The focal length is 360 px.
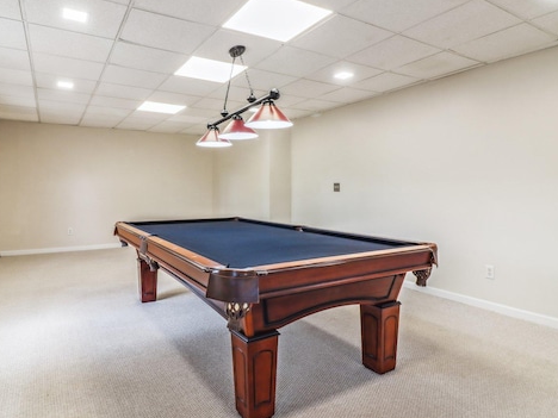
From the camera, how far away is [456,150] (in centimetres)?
381

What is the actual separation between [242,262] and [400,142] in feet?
10.3

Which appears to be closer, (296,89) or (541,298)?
(541,298)

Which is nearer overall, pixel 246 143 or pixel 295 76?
pixel 295 76

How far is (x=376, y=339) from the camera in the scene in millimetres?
2284

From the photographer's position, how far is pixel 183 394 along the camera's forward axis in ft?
6.61

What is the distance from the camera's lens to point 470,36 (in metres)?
2.82

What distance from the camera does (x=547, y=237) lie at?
127 inches

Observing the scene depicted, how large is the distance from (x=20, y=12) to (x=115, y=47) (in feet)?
2.31

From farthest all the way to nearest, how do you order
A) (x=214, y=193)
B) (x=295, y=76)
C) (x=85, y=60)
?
(x=214, y=193) → (x=295, y=76) → (x=85, y=60)

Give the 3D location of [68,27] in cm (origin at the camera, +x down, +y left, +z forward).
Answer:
(-132, 153, 249)

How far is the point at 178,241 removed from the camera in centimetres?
261

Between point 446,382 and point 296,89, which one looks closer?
point 446,382

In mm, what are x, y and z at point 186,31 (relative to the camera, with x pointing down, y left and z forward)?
(-1330, 694, 2610)

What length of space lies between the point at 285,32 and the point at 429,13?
1.00 m

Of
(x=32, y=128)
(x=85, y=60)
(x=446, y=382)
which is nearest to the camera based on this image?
(x=446, y=382)

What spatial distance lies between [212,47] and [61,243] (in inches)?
208

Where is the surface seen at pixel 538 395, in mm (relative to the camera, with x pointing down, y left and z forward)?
(1042, -1441, 2119)

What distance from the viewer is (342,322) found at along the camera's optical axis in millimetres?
3220

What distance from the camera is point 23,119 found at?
581cm

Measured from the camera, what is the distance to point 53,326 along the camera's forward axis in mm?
2923

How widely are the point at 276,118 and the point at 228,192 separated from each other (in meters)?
4.97

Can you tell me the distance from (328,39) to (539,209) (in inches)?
91.9
